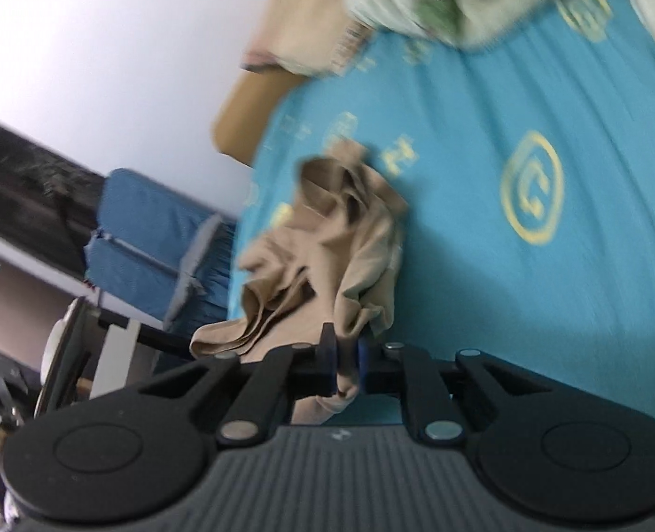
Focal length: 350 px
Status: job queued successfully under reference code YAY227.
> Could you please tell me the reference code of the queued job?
YAY227
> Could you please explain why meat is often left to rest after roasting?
Resting lets the juices settle so the meat stays moist when it is sliced.
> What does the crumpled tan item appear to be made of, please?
It appears to be made of soft fabric.
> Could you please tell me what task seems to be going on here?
The gripper seems to be picking up or handling a piece of cloth.
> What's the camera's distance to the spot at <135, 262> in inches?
about 60.2 inches
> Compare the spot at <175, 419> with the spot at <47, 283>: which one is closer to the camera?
the spot at <175, 419>
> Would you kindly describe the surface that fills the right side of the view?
A blue sheet with yellow designs
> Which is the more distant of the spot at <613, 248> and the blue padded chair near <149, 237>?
the blue padded chair near <149, 237>
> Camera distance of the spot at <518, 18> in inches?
about 9.6 inches
